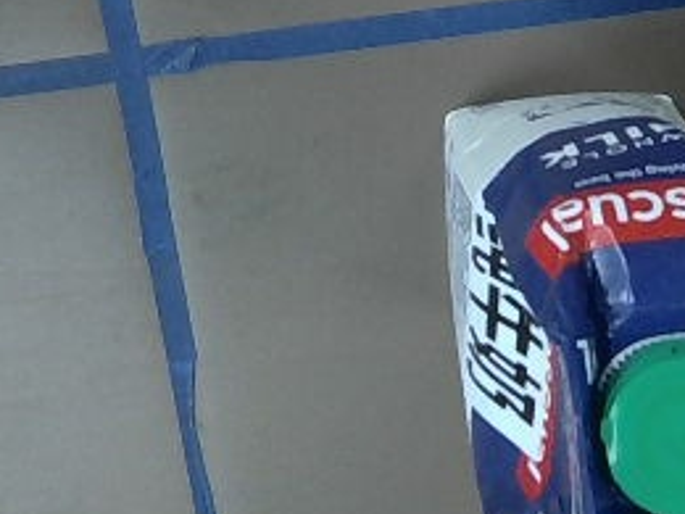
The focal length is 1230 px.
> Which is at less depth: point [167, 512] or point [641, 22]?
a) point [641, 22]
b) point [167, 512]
a
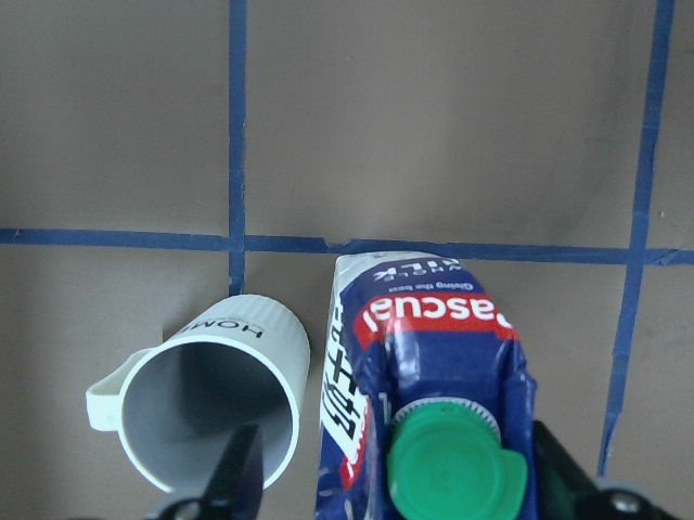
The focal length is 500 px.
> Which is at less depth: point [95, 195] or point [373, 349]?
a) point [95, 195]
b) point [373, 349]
b
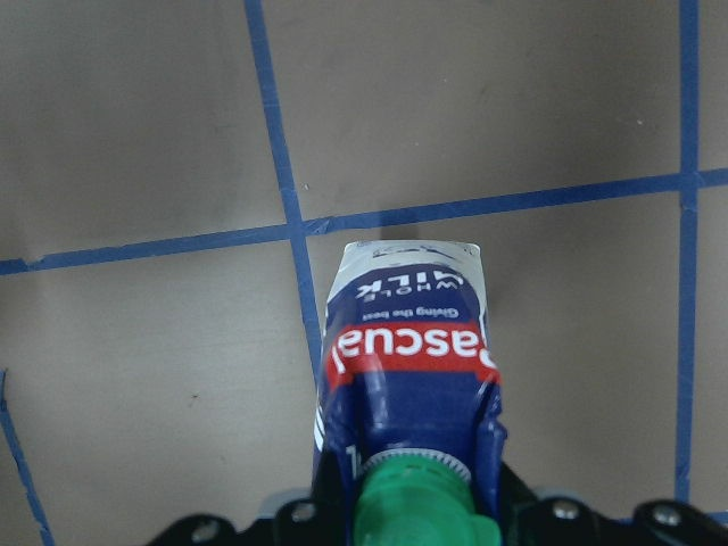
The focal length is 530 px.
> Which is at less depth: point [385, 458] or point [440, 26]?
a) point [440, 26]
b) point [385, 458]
b
